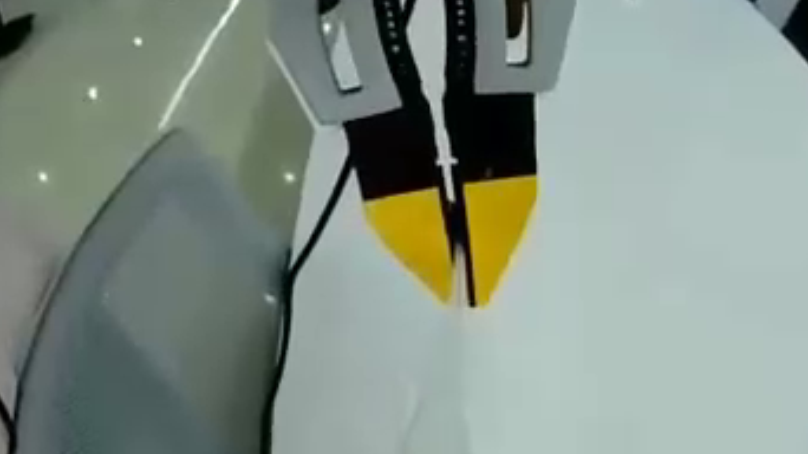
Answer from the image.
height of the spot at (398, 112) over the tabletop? approximately 29.4 centimetres
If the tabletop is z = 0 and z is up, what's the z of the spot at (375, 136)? approximately 28.7 centimetres
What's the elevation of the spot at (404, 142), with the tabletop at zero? approximately 28.7 centimetres
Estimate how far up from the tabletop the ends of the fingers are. approximately 24.3 centimetres
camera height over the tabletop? approximately 37.6 centimetres
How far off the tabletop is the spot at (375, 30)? approximately 31.3 centimetres
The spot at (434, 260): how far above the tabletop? approximately 25.5 centimetres
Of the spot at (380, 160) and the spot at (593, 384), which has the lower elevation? the spot at (593, 384)
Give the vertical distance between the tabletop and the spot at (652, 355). approximately 0.0 centimetres
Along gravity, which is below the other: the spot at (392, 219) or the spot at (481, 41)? the spot at (392, 219)
